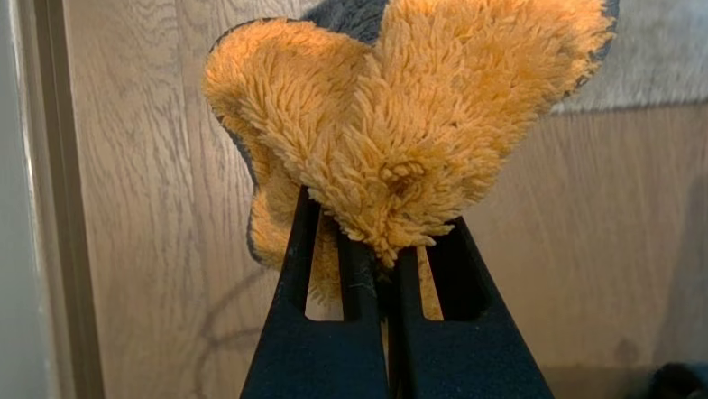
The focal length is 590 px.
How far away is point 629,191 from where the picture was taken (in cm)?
61.2

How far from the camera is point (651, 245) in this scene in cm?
61.8

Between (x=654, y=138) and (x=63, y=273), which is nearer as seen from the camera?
(x=63, y=273)

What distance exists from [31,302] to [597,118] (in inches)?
22.34

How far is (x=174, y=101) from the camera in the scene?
23.02 inches

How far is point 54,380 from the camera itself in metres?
0.533

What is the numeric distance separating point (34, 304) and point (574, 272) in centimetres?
52.4

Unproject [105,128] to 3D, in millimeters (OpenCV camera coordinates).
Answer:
(-255, -72, 583)

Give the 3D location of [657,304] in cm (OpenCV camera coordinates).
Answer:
(30.8, 10.7, 62.4)

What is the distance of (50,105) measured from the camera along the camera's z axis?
53.6 cm

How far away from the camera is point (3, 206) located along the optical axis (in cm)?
47.2

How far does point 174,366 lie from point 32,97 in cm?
30.3

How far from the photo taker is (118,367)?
1.989 ft

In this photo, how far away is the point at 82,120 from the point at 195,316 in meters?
0.233

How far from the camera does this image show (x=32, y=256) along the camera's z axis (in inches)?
20.26

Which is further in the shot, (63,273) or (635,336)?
(635,336)

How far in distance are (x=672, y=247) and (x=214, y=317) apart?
0.475m

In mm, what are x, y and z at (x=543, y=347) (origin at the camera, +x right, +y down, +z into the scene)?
(193, 152, 624)

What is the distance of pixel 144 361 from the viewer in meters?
0.607

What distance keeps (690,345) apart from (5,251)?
0.662m
